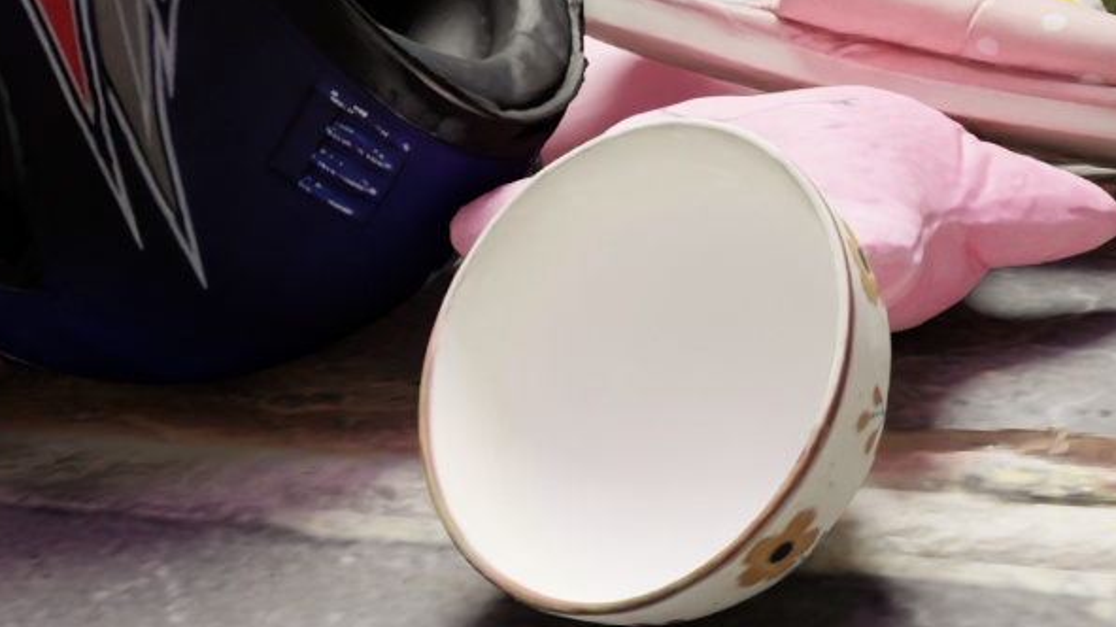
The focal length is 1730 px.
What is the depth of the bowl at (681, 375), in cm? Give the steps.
Opposite edges: (653, 119), (653, 624)
Real size: about 11.7 cm
Size in pixels = 624 - 119 = 505 px
Depth = focal length * real size / size in pixels = 1730 * 11.7 / 505 = 40.1 cm
